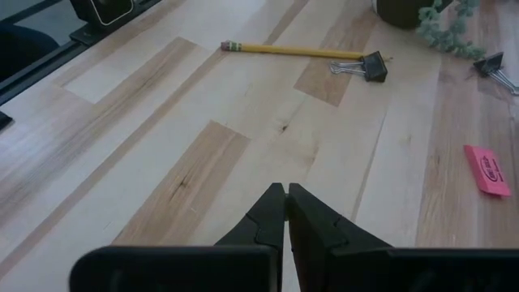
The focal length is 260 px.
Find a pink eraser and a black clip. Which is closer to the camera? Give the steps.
Pink eraser: at (486, 169), depth ≈ 22.2 cm
Black clip: at (366, 65), depth ≈ 27.5 cm
Compare the depths: 22.2 < 27.5
Answer: pink eraser
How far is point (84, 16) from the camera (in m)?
0.24
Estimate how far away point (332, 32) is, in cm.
31.2
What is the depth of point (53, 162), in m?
0.18
